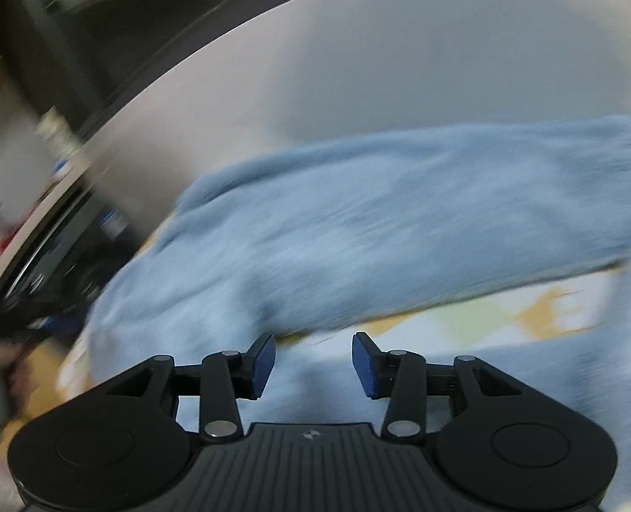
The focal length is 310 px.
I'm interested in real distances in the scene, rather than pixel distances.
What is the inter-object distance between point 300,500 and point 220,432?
2.4cm

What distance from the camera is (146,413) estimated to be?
53mm

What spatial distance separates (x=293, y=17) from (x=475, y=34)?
0.247 meters

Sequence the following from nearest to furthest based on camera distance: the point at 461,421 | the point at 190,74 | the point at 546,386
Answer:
the point at 461,421
the point at 546,386
the point at 190,74

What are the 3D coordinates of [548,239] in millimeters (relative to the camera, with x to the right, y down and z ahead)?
(187, -15, 190)

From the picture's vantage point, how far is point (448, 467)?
41mm

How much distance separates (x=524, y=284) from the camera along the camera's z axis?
190 millimetres

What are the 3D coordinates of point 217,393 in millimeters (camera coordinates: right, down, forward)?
(-25, 35, 68)

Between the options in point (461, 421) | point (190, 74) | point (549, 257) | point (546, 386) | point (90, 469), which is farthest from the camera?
point (190, 74)

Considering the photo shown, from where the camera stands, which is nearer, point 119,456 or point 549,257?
point 119,456

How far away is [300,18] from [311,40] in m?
0.039

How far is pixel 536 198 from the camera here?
208mm

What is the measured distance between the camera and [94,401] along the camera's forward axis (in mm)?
52

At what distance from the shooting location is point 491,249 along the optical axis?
210mm

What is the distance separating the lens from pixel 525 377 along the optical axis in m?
0.134

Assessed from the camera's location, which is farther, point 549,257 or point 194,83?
point 194,83

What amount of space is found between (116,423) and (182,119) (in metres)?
0.676

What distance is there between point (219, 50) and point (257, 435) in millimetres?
556

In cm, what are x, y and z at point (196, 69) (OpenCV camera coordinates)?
(-22.1, -35.7, 46.2)

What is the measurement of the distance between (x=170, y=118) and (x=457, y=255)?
2.155 ft

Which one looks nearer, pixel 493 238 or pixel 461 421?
pixel 461 421

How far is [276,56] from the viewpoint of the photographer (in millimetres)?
393

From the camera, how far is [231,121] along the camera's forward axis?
53.1 centimetres
